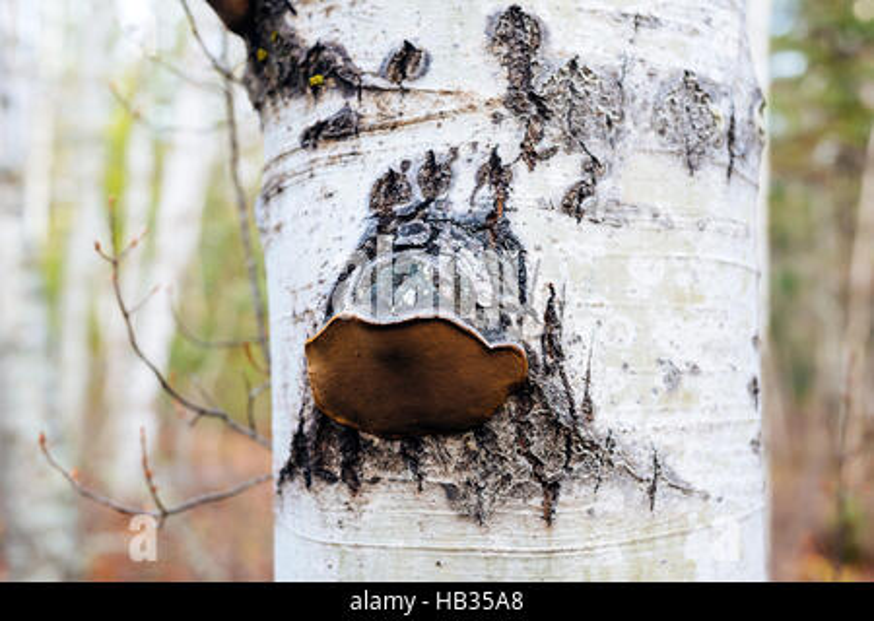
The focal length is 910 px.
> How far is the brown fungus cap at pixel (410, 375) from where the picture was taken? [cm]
Somewhere near 48.4 cm.
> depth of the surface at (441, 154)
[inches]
It's roughly 20.7 in from the lens.
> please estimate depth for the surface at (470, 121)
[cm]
About 52.7 cm from the camera.
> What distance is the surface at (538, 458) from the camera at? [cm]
Around 51.1 cm.
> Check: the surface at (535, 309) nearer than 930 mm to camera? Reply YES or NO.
YES
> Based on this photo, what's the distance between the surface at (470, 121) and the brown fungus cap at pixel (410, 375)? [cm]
15.5 cm or so.
